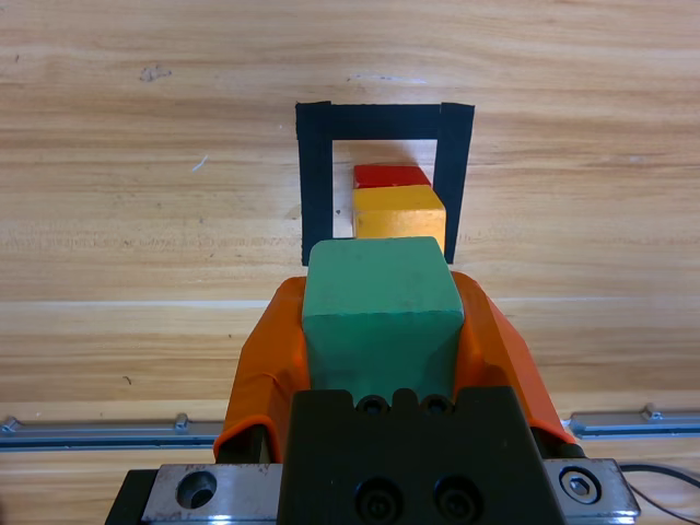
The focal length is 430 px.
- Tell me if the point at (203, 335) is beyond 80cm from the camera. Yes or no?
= No
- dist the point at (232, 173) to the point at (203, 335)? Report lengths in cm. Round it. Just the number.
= 12
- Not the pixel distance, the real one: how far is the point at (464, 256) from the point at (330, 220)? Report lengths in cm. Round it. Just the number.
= 9
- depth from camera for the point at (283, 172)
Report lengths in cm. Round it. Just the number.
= 26
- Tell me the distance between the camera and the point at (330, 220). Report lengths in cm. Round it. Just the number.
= 28
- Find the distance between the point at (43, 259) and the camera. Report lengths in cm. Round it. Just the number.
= 28
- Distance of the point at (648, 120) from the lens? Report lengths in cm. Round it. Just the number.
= 25
